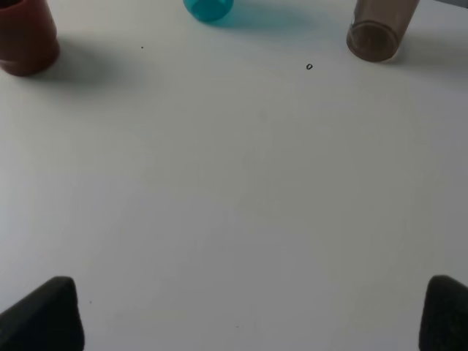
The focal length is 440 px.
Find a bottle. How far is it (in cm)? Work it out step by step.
Pixel: (381, 21)
Edges: (354, 17), (403, 34)
Apparent size = sqrt((403 - 354)**2 + (34 - 17)**2) = 52 px
Real size ~ 5.7 cm
Depth = focal length * real size / apparent size = 440 * 5.7 / 52 = 48.2 cm
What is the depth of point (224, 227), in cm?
39.6
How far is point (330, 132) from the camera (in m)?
0.47
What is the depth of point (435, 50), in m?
0.54
